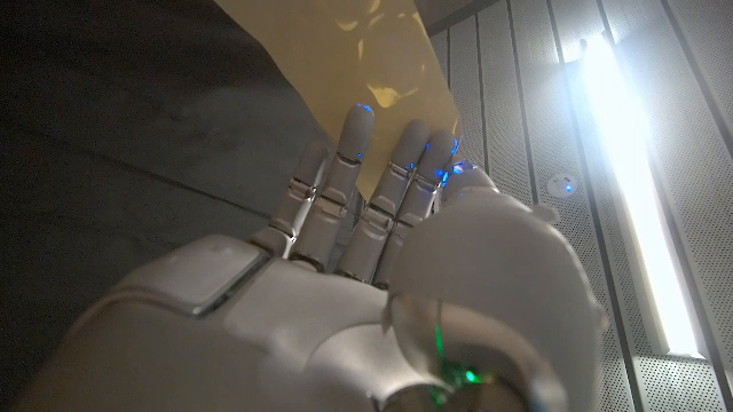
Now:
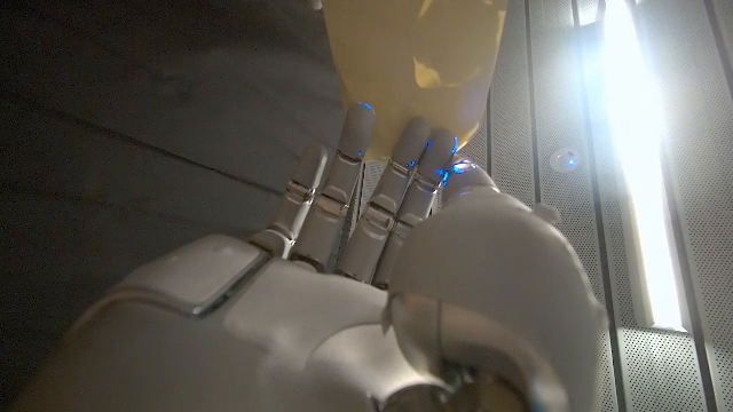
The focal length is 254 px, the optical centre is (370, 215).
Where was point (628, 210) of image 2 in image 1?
[629, 231]
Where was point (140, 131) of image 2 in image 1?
[159, 166]
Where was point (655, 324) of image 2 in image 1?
[671, 351]
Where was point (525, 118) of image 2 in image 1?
[520, 146]
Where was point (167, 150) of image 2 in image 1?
[183, 183]
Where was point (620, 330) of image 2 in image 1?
[635, 358]
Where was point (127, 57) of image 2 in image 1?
[152, 102]
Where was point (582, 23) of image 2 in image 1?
[566, 60]
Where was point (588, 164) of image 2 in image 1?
[585, 188]
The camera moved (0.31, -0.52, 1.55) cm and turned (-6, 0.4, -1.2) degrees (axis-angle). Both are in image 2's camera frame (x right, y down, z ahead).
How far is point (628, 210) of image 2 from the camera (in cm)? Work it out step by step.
Same point in image 1: (629, 231)
Lens distortion: small
Corrected for the turn = (629, 231) rotated by (6, -0.4, 1.2) degrees = (625, 210)
Parallax in x = 625 - 628 = -3 px, too small to triangulate
Depth ~ 95.8 cm
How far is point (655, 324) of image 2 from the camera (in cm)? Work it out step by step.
Same point in image 1: (671, 351)
Lens distortion: small, but non-square pixels can throw off triangulation
Depth ~ 83.6 cm
